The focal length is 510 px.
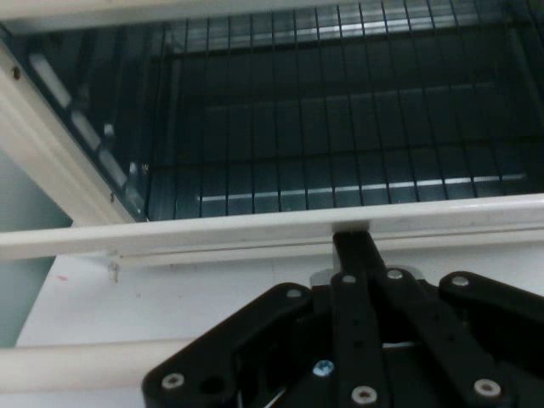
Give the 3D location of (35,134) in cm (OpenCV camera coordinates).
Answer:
(-13.1, -3.8, 28.8)

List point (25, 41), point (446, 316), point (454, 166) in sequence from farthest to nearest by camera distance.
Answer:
1. point (454, 166)
2. point (25, 41)
3. point (446, 316)

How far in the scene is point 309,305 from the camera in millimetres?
139

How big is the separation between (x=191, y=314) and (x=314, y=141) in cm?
18.5

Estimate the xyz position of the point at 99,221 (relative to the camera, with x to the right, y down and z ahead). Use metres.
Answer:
(-0.125, 0.013, 0.374)

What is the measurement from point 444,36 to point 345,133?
127 millimetres

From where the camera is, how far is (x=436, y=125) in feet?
1.472

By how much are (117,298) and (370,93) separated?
28.8 cm

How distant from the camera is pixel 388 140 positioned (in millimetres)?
452

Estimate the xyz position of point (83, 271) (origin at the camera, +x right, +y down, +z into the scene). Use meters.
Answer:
(-0.170, 0.062, 0.467)

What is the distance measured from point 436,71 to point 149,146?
26.3cm

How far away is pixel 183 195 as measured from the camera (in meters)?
0.459

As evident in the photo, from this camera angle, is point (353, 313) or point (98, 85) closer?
point (353, 313)

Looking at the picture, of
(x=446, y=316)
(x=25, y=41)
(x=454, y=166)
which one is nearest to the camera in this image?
(x=446, y=316)

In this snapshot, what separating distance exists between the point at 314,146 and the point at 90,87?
19.9 cm

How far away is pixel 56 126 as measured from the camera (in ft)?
0.961

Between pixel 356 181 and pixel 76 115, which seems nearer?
pixel 76 115

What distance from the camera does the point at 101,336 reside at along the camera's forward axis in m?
0.423

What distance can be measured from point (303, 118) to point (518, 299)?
0.353m

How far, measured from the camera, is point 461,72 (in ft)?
1.507

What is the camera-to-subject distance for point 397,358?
0.116 metres

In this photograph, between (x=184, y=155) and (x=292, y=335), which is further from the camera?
(x=184, y=155)

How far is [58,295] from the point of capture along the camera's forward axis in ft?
1.502
